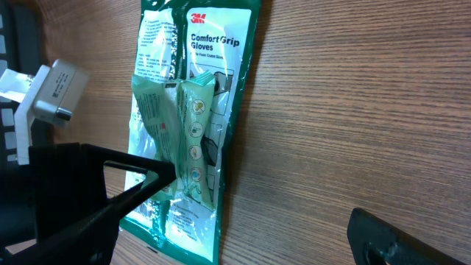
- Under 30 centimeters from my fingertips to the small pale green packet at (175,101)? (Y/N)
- Y
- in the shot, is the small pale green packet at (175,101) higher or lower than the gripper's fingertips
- higher
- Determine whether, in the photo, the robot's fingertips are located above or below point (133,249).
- above
